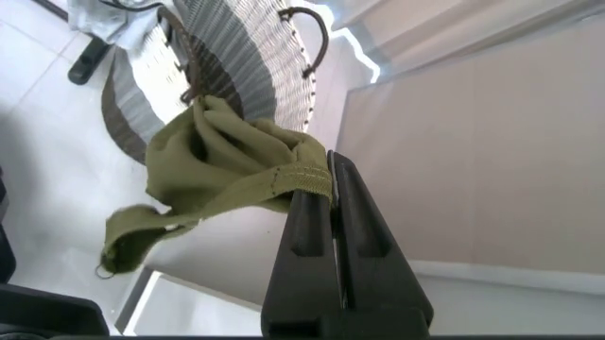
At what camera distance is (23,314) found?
0.983 feet

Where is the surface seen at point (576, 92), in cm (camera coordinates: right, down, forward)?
(77.8, -22.1, 84.4)

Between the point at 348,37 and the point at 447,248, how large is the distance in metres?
1.058

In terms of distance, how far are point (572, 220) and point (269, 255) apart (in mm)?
854

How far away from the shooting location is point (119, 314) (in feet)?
2.481

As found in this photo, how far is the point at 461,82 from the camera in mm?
1113

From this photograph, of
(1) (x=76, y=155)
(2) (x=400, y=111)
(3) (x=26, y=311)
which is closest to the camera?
(3) (x=26, y=311)

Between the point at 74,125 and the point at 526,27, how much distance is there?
1.529 metres

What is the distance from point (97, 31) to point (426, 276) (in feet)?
3.142

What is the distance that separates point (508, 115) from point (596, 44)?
0.293m

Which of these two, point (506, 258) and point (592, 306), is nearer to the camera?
point (592, 306)

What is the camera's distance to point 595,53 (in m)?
0.858

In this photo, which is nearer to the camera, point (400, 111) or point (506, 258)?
point (506, 258)

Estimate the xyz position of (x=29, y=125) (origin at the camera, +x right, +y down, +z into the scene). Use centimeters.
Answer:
(-63.2, -10.6, 70.3)

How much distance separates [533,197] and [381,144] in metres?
0.541

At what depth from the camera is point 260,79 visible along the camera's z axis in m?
0.802

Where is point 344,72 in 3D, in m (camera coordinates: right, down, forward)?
(0.217, -0.481, 1.490)

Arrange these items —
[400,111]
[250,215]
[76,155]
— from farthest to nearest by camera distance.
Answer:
1. [400,111]
2. [250,215]
3. [76,155]

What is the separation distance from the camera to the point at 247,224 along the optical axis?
102.6 centimetres

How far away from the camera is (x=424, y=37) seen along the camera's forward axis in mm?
1311

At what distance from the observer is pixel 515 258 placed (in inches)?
30.00

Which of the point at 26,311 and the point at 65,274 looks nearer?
the point at 26,311

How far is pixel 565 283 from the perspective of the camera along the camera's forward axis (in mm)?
679
